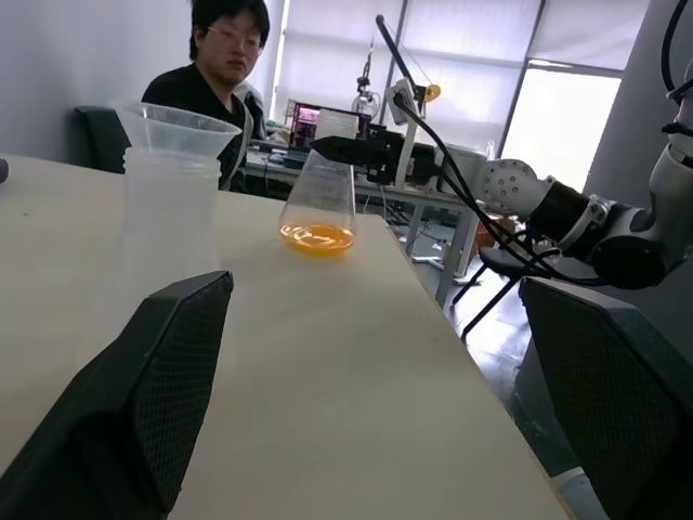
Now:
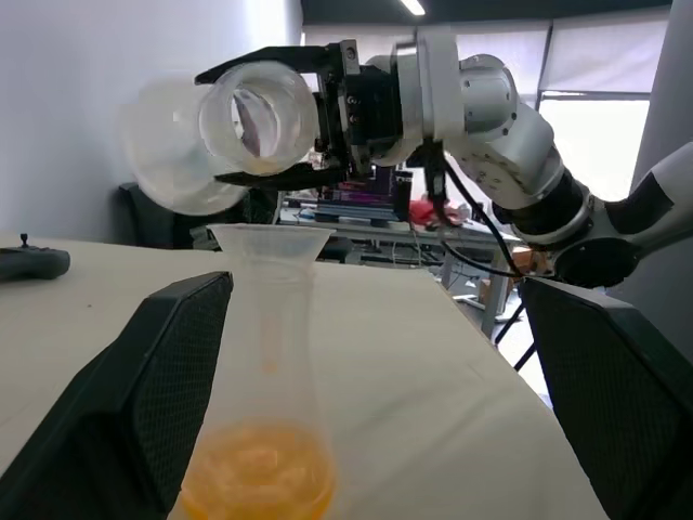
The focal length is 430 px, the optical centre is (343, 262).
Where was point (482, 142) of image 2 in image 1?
moved
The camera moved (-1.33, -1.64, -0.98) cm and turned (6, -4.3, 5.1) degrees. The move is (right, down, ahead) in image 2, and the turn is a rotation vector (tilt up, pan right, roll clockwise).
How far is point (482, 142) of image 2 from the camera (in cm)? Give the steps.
In image 1: it moved, so can't triangulate
Depth: about 28.5 cm
